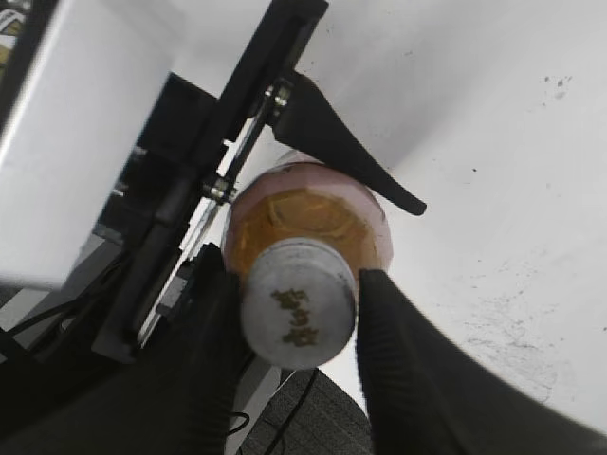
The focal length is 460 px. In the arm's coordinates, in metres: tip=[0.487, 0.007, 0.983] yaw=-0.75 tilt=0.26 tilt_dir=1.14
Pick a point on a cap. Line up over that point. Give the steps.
Cap: at (297, 303)
Going straight down, the gripper lands at: (301, 307)
Offset right in the picture ~ -0.001 m
Offset up in the picture ~ 0.005 m
Picture right, in the arm's axes = (cos(yaw), sin(yaw)) = (cos(-0.75), sin(-0.75)) = (0.732, -0.682)
Picture up, in the arm's axes = (-sin(yaw), cos(yaw)) = (0.682, 0.732)
Move = offset right * picture right + offset up * picture up = -0.001 * (0.732, -0.682) + 0.005 * (0.682, 0.732) = (0.003, 0.004) m
New position = tip + move = (0.487, 0.007) + (0.003, 0.004) = (0.490, 0.011) m
Length of the move = sqrt(0.003**2 + 0.004**2) = 0.005 m
Lined up to begin with (within 0.02 m)? 0.005 < 0.02, so yes
